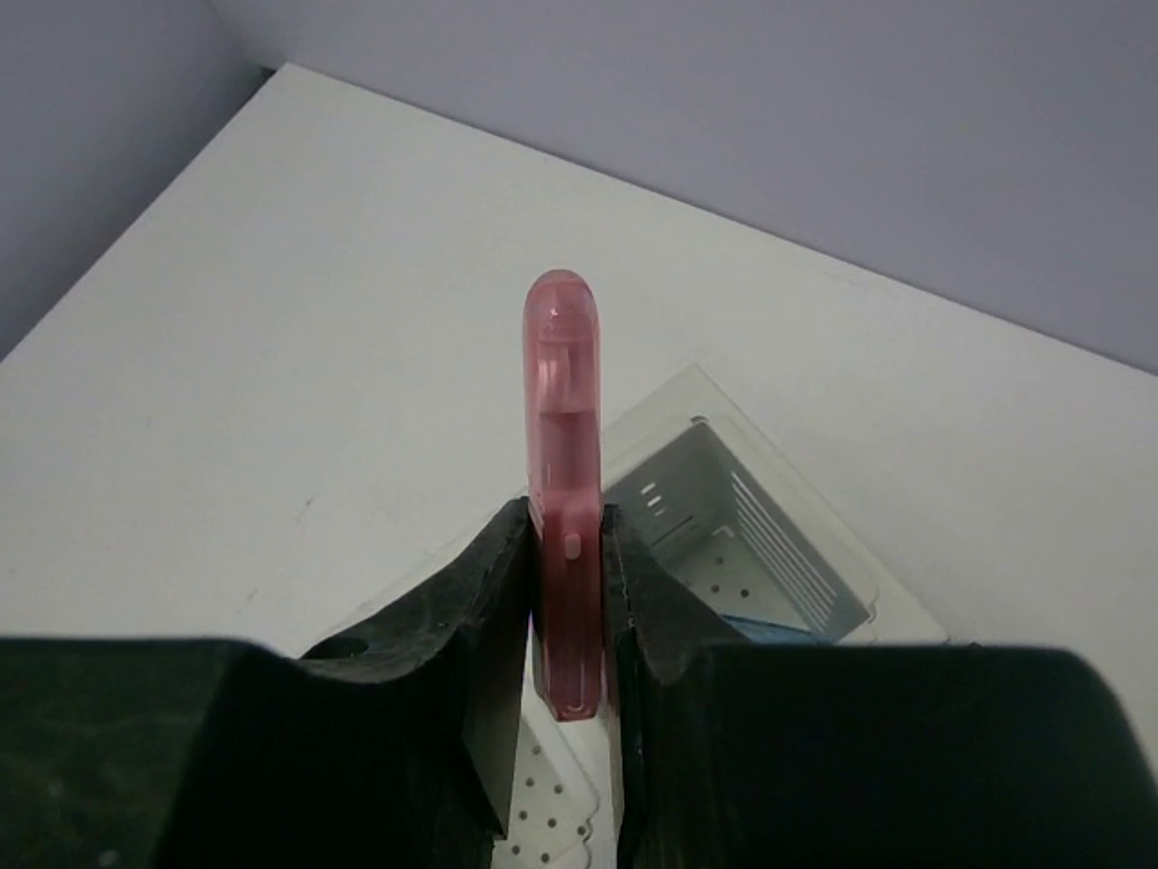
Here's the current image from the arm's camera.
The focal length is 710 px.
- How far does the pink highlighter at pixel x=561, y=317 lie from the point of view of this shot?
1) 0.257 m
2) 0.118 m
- 2) 0.118 m
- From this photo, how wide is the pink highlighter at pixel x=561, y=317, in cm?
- 1.2 cm
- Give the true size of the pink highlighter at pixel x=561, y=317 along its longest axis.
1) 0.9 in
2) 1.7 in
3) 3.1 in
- 3) 3.1 in
